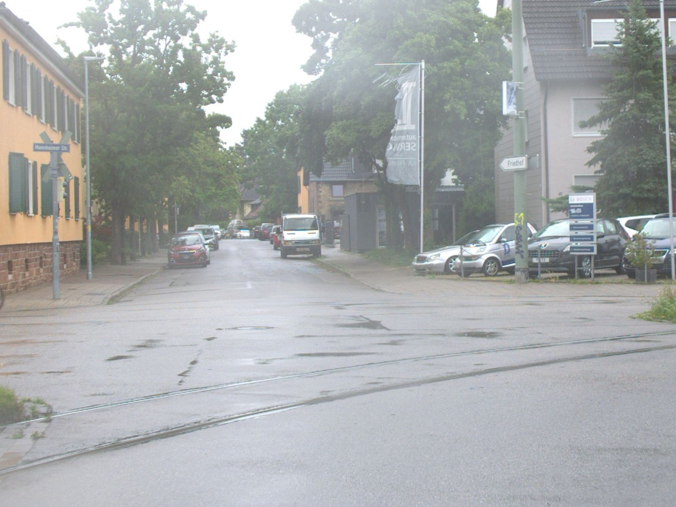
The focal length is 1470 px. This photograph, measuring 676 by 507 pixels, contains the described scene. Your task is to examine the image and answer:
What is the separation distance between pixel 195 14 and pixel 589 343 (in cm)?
4160

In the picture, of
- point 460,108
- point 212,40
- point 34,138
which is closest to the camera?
point 34,138

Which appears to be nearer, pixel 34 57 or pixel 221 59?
pixel 34 57

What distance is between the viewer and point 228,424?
11325 millimetres

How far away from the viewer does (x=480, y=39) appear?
2053 inches

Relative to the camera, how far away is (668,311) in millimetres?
22537

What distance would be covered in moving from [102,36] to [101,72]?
1.44m

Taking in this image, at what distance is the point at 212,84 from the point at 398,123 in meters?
9.96

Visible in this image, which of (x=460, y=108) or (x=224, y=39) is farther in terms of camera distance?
(x=224, y=39)

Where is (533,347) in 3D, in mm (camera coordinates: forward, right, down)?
(18015, 2404, 1145)

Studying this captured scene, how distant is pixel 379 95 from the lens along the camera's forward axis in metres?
52.2

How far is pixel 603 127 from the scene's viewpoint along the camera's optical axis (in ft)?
181

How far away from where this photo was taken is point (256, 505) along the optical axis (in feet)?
27.0

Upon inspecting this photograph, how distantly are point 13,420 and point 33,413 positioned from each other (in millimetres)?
358

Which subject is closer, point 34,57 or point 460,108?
point 34,57

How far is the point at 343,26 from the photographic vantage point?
57.4 metres

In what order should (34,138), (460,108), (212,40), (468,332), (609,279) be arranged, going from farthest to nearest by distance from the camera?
(212,40) > (460,108) > (34,138) > (609,279) > (468,332)

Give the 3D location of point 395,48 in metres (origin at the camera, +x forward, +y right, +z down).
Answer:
(52.16, 2.06, -7.23)

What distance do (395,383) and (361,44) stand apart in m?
39.8

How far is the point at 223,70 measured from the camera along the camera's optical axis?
2347 inches

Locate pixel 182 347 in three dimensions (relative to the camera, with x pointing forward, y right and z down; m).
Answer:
(18.61, -1.97, 1.18)

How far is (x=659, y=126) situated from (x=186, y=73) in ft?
66.0

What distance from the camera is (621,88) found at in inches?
2002
